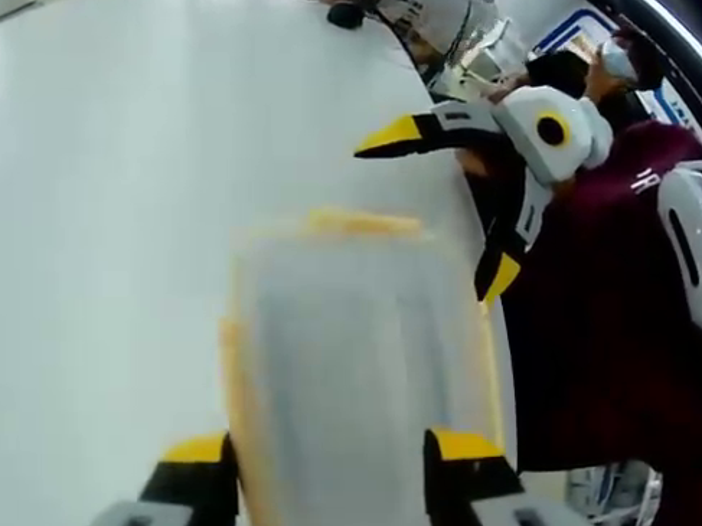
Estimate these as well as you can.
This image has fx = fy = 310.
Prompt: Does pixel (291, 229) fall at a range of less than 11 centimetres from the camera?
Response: No

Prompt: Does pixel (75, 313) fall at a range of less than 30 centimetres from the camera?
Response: Yes

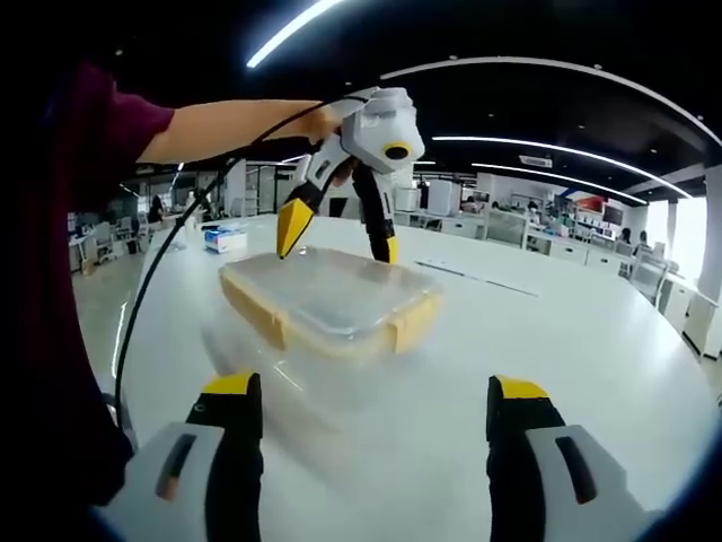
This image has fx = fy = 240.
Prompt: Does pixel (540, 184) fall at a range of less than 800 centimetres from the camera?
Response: Yes

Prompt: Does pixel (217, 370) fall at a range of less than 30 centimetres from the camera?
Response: Yes

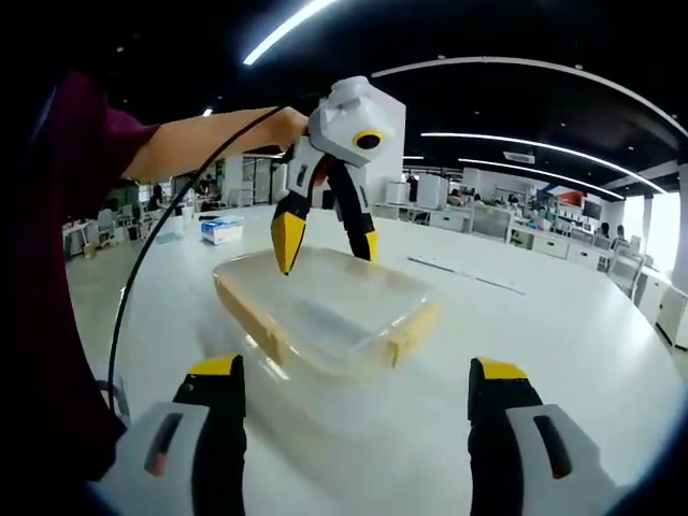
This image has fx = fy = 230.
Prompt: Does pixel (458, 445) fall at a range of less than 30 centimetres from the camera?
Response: Yes

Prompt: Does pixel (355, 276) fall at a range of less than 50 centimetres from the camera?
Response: Yes

